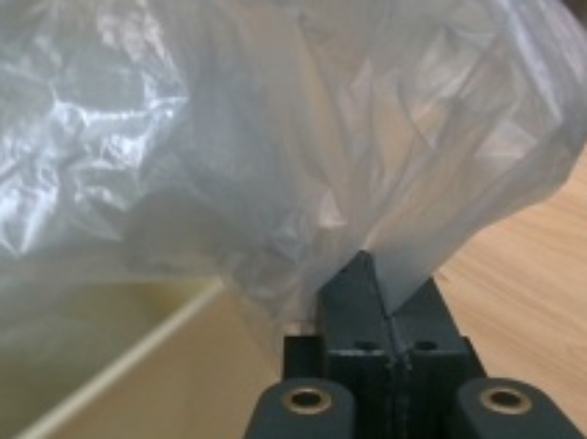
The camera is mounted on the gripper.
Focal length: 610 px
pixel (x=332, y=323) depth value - 86 mm
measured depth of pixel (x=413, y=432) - 78 mm
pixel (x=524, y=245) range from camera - 312 mm
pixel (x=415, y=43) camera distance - 112 mm
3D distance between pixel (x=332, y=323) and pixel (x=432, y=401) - 18 mm
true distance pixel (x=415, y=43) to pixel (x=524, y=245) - 227 mm
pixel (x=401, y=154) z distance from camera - 107 mm
